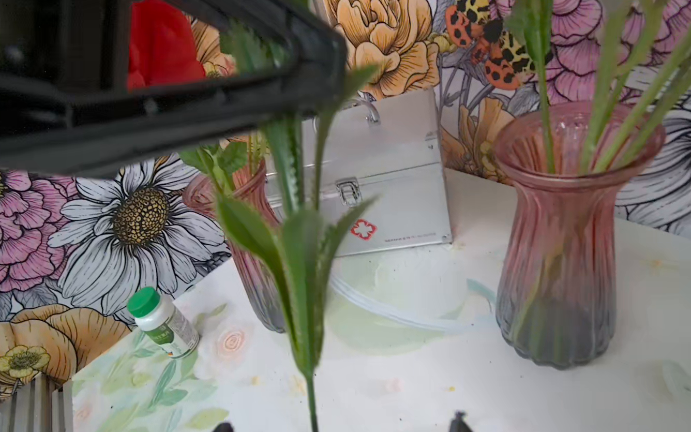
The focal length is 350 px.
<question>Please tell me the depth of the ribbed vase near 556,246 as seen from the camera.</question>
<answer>267 mm from the camera.</answer>
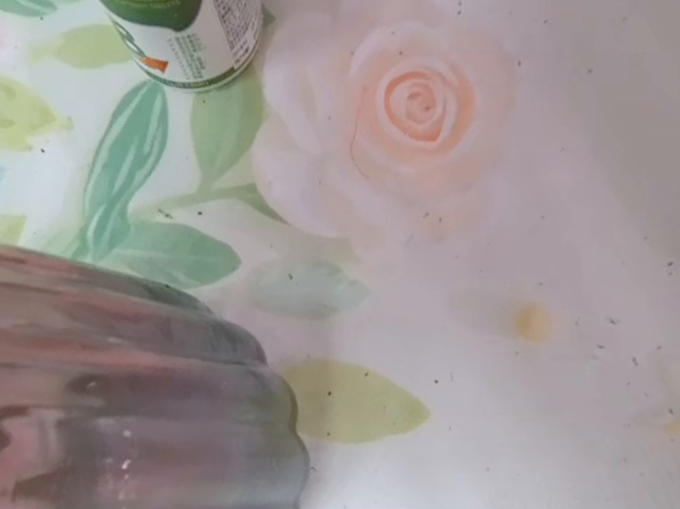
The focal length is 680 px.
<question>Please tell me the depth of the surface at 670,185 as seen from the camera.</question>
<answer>232 mm from the camera.</answer>
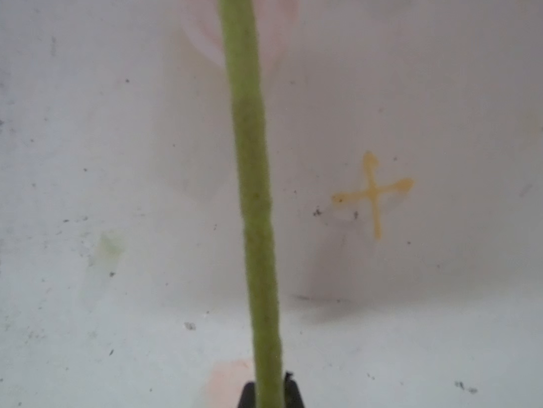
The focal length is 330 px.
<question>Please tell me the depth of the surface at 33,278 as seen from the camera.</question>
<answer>130 mm from the camera.</answer>
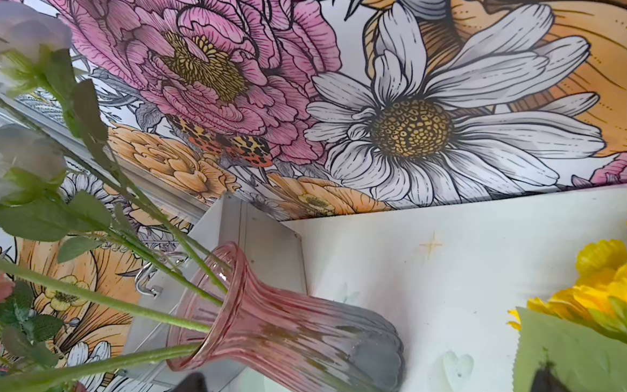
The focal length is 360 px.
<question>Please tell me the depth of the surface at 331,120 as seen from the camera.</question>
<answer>396 mm from the camera.</answer>
